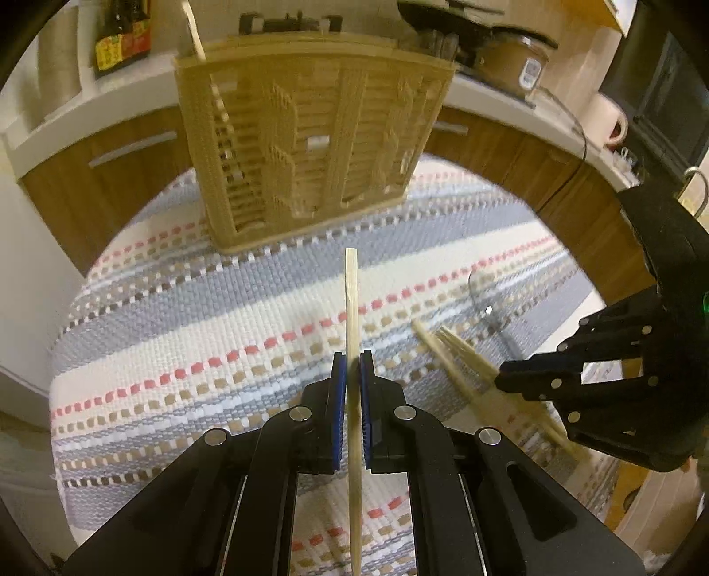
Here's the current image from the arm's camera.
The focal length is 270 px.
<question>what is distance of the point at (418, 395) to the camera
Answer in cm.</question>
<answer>16.2cm.</answer>
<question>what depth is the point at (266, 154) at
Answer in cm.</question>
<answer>13.5cm.</answer>
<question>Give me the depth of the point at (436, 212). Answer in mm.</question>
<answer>253mm.</answer>
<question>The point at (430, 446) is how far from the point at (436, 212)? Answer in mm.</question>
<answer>234mm.</answer>
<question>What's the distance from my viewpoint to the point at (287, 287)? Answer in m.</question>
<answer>0.184m.</answer>
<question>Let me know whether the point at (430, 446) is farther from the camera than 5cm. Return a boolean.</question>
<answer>True</answer>
